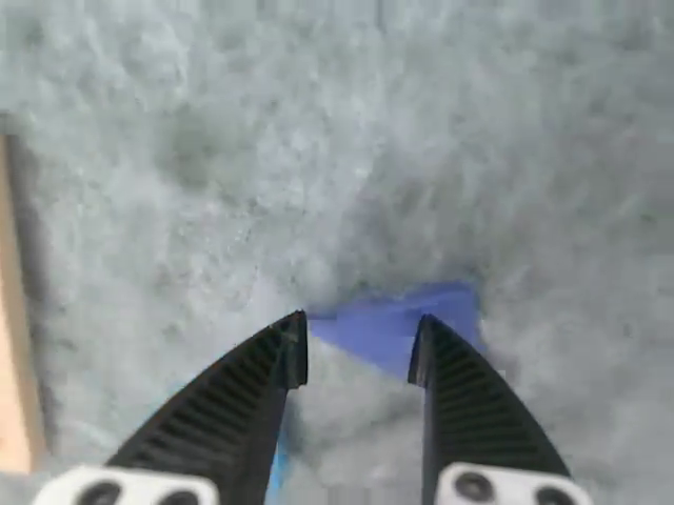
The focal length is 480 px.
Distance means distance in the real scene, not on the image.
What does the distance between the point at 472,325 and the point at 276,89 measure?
8.3 cm

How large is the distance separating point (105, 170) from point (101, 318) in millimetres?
48

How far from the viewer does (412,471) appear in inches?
6.63

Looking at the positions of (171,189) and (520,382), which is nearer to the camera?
(171,189)

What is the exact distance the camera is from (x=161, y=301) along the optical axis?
5.51 inches

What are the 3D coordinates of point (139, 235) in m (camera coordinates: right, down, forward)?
(-0.052, -0.003, 0.130)

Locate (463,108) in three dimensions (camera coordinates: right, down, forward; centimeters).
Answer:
(3.1, -3.2, 11.1)

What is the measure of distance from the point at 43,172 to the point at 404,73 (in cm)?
9.3

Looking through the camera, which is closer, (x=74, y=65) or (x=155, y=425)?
(x=155, y=425)

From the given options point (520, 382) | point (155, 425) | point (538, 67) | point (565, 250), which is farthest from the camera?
point (520, 382)

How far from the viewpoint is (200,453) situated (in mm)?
81

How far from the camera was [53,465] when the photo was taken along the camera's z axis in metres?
0.176

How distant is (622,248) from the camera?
0.125 m

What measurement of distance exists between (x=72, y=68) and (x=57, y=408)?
114 millimetres

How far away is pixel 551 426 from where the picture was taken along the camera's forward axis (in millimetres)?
155

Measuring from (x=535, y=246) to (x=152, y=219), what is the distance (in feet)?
0.333

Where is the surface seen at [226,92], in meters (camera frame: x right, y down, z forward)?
(-0.024, -0.036, 0.112)

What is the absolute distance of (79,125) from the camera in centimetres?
11.7

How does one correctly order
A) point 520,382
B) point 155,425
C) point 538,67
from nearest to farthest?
point 155,425, point 538,67, point 520,382

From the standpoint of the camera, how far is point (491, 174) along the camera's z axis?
11.8 centimetres

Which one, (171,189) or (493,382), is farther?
(171,189)

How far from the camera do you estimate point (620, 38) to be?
103 millimetres

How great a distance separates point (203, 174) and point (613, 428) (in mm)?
149
